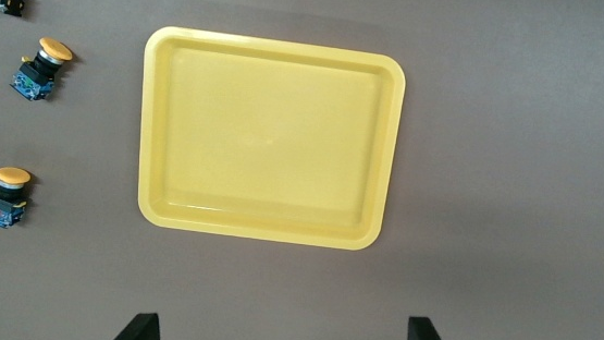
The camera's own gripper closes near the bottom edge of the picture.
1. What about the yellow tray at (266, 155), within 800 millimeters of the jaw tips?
Yes
